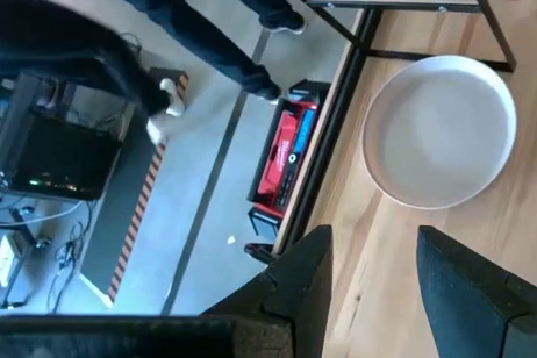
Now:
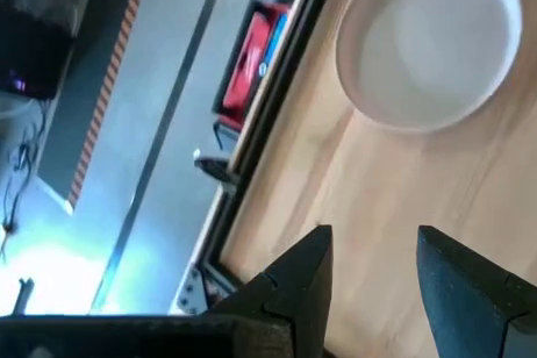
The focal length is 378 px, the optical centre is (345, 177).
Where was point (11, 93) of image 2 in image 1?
[62, 197]
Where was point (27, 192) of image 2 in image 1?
[69, 289]
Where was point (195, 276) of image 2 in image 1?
hidden
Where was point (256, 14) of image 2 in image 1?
[284, 112]
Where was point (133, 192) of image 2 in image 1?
[170, 281]
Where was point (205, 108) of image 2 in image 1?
[239, 198]
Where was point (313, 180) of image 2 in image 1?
[350, 258]
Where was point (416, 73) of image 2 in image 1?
[433, 158]
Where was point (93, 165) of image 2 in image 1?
[133, 258]
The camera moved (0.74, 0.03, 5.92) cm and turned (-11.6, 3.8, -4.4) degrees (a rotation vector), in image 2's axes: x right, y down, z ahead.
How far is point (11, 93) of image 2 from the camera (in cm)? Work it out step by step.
Same point in image 1: (62, 197)
Lens distortion: too large to triangulate
Estimated depth ~ 234.2 cm
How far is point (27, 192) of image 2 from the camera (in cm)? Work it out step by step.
Same point in image 1: (69, 289)
Lens distortion: small
With the camera's turn undone = (69, 289) rotated by (11.6, -3.8, 4.4) degrees = (34, 191)
Disparity in x = 34 - 27 = 7 px, too small to triangulate
Estimated depth ~ 256.5 cm
